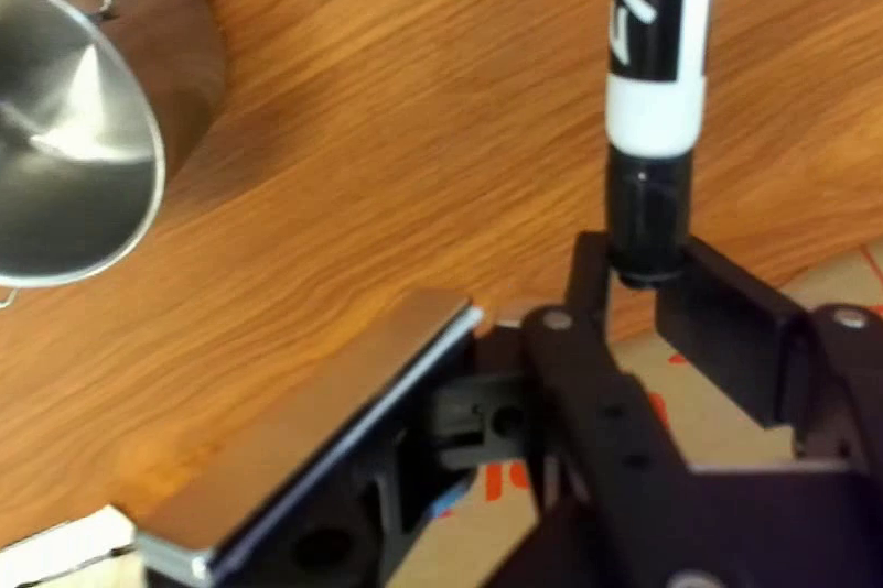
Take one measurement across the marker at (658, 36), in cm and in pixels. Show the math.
Actual size ≈ 1.6 cm
Edge pixels: (610, 32), (706, 41)
Size in the image = √((706 - 610)² + (41 - 32)²) = 96 px
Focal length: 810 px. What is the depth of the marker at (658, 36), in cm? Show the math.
Distance = focal length × actual size / size in the image = 810 × 1.6 / 96 = 13.5 cm
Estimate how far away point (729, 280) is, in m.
0.144
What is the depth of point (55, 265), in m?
0.230
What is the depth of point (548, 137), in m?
0.278
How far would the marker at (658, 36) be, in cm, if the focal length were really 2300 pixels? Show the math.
Distance = focal length × actual size / size in the image = 2300 × 1.6 / 96 = 38.3 cm
